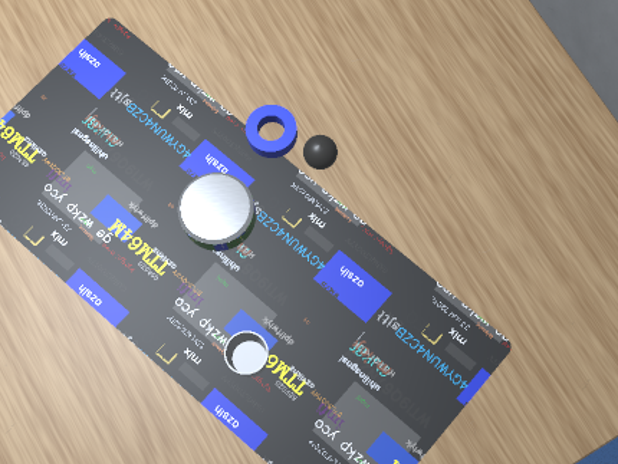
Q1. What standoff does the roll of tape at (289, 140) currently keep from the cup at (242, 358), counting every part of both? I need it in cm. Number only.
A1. 22

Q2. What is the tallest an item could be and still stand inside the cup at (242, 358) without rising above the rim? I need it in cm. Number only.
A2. 3

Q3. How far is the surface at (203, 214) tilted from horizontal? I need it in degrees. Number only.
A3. 0

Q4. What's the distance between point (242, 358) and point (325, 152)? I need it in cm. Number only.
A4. 25

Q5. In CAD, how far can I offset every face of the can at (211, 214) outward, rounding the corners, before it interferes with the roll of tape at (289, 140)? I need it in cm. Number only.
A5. 5

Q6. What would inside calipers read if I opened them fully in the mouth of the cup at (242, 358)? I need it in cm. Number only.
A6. 4

